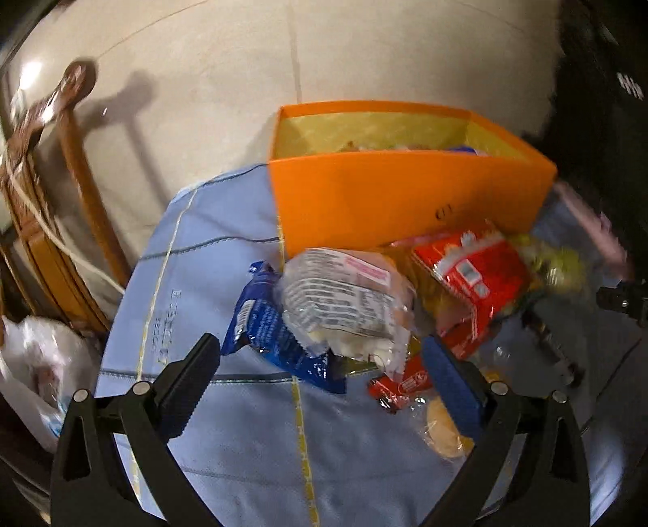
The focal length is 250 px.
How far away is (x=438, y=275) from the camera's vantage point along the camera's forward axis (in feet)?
0.606

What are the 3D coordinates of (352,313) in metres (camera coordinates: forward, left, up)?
(0.135, -0.017, -0.025)

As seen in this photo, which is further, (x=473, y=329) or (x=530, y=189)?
(x=530, y=189)

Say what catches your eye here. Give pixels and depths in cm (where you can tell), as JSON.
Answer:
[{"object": "clear wrapped bun packet", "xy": [344, 300]}, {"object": "pale blue cloth", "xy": [227, 251], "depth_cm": 27.3}, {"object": "wooden chair", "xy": [48, 262]}, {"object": "glossy blue foil packet", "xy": [263, 328], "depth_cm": 16.7}, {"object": "orange box", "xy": [405, 195], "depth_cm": 20.2}, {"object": "crinkled red packet", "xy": [474, 280], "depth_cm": 16.3}]

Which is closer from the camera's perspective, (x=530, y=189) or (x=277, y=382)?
(x=277, y=382)

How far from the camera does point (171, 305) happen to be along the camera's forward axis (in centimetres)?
22.9

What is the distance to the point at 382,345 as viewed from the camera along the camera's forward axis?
13.6 cm

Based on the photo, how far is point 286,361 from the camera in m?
0.169

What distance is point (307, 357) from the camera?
17.1cm

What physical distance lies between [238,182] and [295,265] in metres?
0.278

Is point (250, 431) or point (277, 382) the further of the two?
point (277, 382)

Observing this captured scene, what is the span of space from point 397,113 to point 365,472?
17.48 inches

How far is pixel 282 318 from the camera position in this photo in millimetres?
169

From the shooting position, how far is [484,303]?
0.503ft

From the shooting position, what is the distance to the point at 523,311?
7.62 inches

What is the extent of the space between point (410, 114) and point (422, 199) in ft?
0.748

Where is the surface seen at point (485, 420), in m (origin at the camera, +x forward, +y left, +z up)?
(0.054, -0.051, -0.048)

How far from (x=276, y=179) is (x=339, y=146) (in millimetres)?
231
